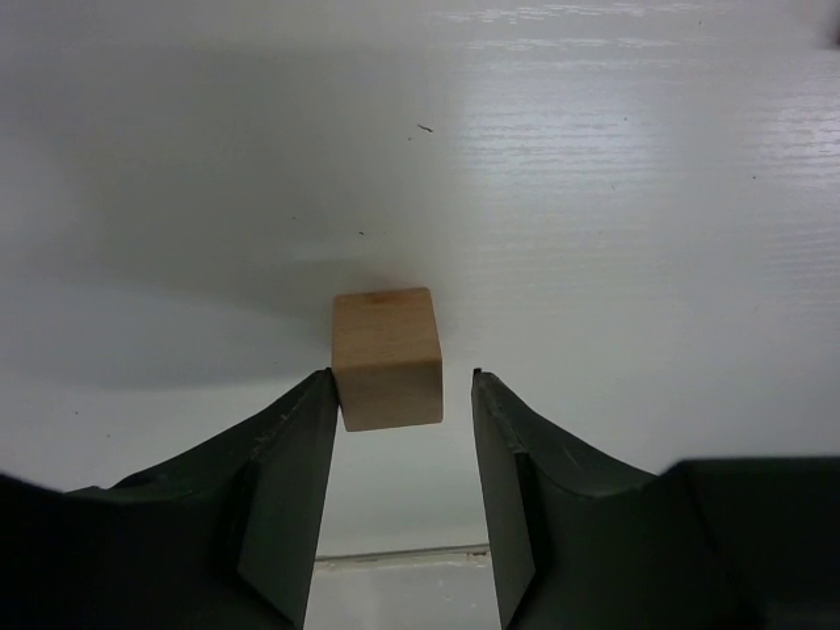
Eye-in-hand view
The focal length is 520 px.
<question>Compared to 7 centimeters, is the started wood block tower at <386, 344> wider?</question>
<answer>no</answer>
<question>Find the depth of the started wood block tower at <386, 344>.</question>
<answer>14 centimeters from the camera.</answer>
